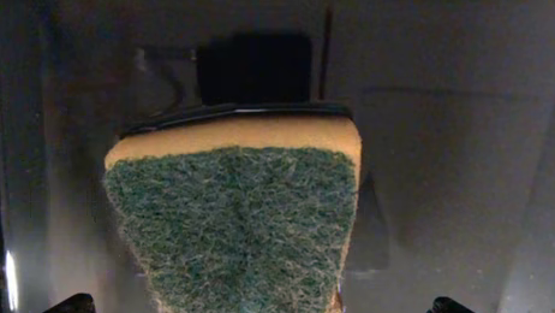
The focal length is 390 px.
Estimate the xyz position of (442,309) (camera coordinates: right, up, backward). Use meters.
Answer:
(0.038, -0.035, -0.088)

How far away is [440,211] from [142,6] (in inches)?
3.70

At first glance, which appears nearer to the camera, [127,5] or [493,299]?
[127,5]

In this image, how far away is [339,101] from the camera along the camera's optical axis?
0.101 metres

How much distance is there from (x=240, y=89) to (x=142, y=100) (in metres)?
0.025

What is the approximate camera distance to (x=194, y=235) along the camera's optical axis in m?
0.077

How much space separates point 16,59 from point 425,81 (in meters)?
0.101

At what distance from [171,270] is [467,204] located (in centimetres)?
8.2

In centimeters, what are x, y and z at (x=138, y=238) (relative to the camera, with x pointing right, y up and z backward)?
(-2.8, -1.6, -7.6)

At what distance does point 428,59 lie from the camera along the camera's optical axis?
101 millimetres

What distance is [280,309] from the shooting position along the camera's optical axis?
81mm

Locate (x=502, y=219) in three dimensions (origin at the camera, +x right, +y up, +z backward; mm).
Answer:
(64, -18, -111)

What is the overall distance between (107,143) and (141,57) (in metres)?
0.024

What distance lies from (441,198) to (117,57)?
0.304 feet

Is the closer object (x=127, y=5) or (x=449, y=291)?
(x=127, y=5)

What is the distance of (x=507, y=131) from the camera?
4.18 inches

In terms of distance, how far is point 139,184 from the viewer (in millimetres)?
73

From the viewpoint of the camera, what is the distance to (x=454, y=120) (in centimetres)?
10.5

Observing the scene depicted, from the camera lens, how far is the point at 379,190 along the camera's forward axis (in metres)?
0.107

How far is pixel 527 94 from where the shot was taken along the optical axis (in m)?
0.104
